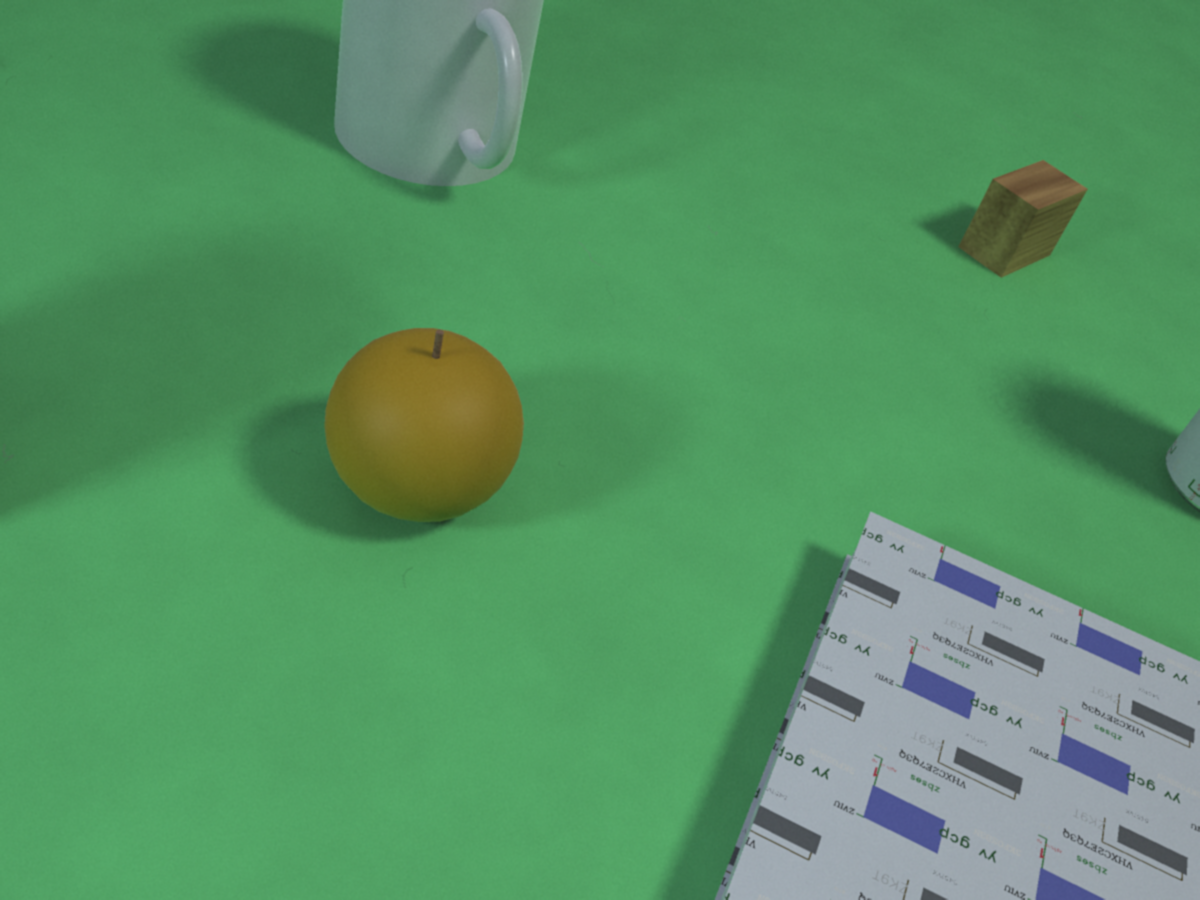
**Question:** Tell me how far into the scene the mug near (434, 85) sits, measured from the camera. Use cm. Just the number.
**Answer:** 53.1

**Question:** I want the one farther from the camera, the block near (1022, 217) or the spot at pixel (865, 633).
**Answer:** block near (1022, 217)

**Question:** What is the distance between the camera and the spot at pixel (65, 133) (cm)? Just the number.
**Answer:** 53.5

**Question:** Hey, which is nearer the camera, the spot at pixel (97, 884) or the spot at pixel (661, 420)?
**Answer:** spot at pixel (97, 884)

